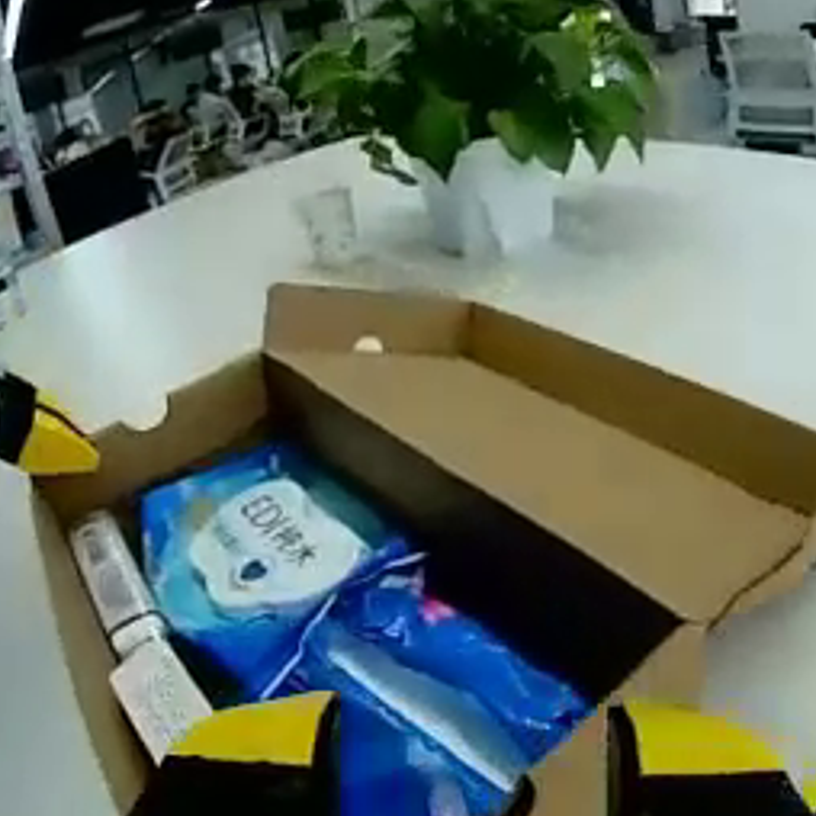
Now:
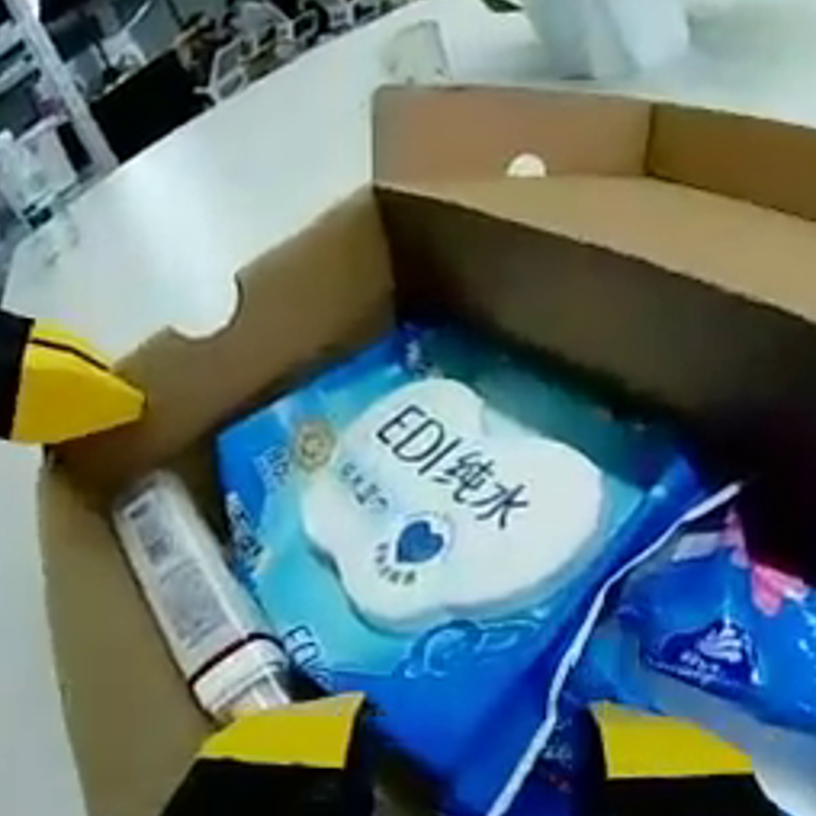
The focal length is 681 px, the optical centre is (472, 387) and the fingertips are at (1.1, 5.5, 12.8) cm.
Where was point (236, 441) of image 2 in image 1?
[154, 501]
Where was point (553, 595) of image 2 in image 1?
[316, 601]
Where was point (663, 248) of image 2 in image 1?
[419, 431]
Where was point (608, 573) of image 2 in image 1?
[339, 588]
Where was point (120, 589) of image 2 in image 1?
[70, 576]
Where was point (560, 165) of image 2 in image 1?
[394, 345]
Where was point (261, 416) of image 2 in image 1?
[172, 487]
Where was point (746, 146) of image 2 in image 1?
[526, 344]
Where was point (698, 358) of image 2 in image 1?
[426, 490]
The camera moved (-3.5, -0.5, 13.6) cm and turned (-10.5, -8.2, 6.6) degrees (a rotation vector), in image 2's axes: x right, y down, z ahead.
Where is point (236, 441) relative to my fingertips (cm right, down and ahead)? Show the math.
In image 1: (154, 501)
Lens distortion: too large to triangulate
Estimated depth ≈ 23.0 cm
Right of the camera ≈ -8.3 cm
Down from the camera ≈ 1.9 cm
Offset = (right, down, depth) − fingertips = (-8.3, 1.9, 23.0) − (1.1, 5.5, 12.8) = (-9.4, -3.6, 10.2) cm
Is that point where the fingertips would close? no
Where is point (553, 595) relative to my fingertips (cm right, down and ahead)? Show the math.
In image 1: (316, 601)
Lens distortion: too large to triangulate
Estimated depth ≈ 15.2 cm
Right of the camera ≈ 1.9 cm
Down from the camera ≈ 4.8 cm
Offset = (right, down, depth) − fingertips = (1.9, 4.8, 15.2) − (1.1, 5.5, 12.8) = (0.8, -0.7, 2.4) cm
Is that point where the fingertips would close? no
